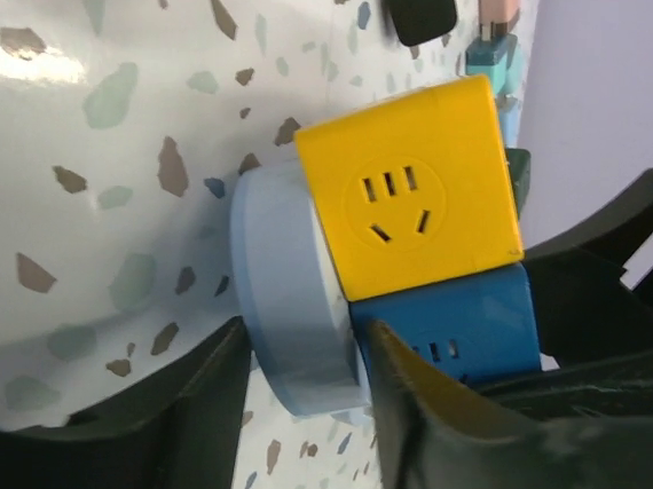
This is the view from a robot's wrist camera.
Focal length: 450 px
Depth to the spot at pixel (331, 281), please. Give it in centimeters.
13.9 cm.
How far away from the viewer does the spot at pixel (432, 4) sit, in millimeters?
246 mm.
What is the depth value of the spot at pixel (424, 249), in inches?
5.5 in.
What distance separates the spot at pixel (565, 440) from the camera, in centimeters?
3.4 cm.
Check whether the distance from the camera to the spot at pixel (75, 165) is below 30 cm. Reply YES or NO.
YES.
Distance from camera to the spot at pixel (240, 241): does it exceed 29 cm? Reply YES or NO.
NO.
